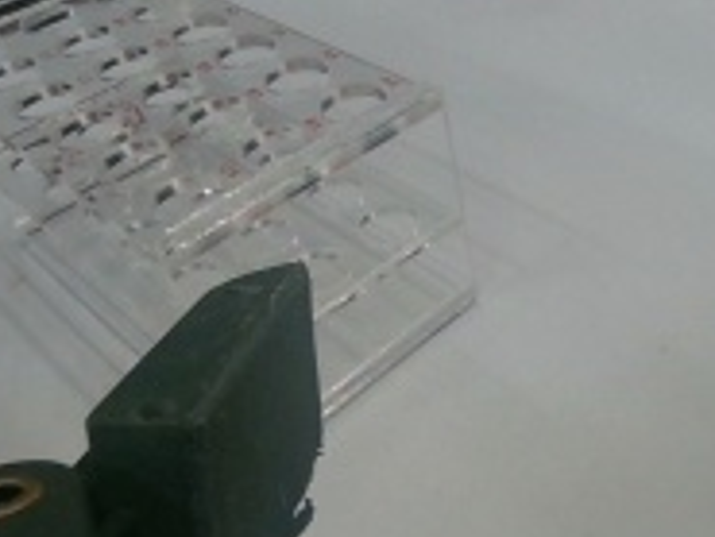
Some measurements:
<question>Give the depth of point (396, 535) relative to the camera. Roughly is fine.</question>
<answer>201 mm</answer>
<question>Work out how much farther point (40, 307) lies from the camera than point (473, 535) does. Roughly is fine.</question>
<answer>103 mm</answer>
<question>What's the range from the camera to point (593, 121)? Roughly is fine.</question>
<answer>313 mm</answer>
